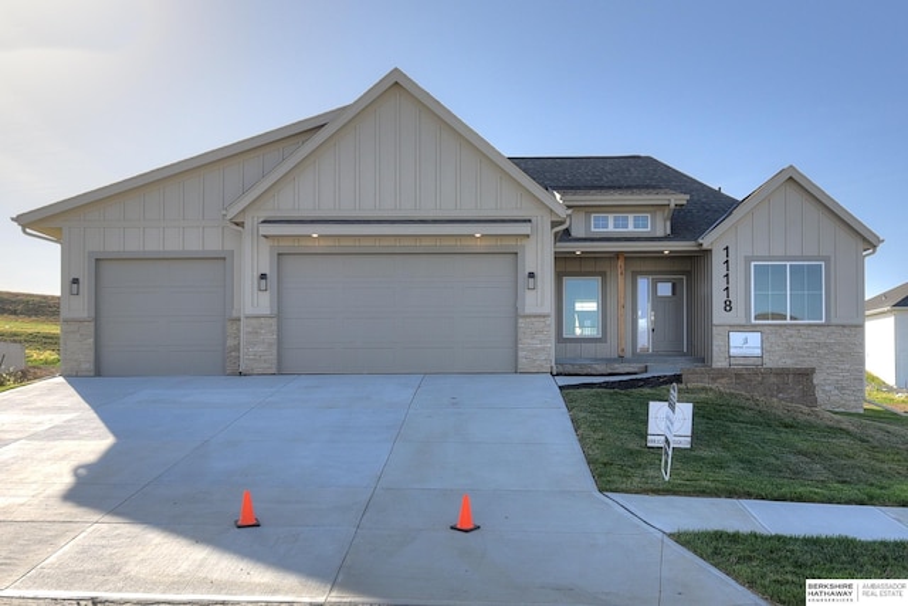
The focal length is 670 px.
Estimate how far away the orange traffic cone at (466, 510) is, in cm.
597.3
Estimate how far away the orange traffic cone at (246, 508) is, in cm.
609.6
